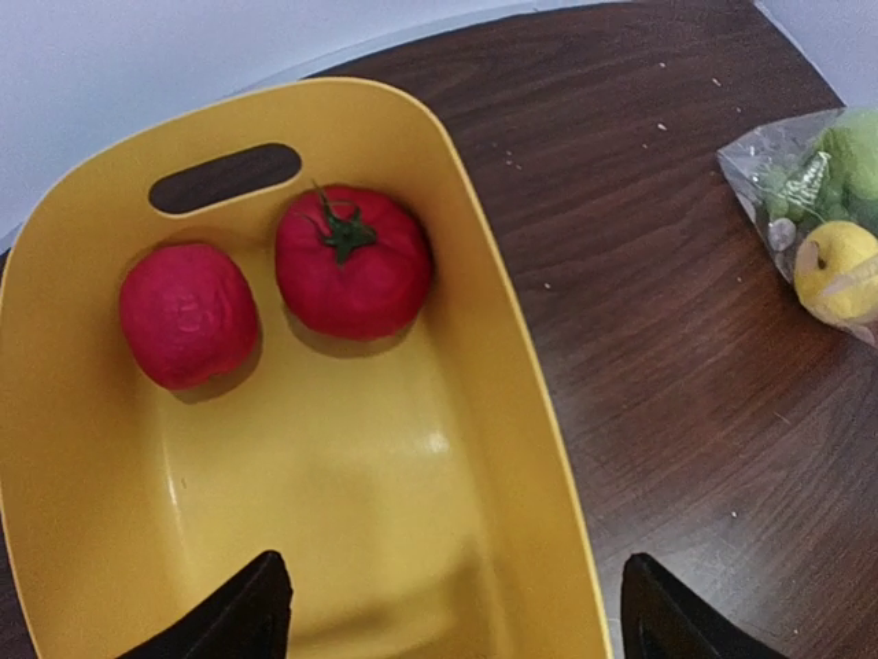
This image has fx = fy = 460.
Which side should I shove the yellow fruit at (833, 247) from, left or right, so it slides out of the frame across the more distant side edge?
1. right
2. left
1.

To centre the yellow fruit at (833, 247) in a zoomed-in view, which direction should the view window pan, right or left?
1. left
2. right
2.

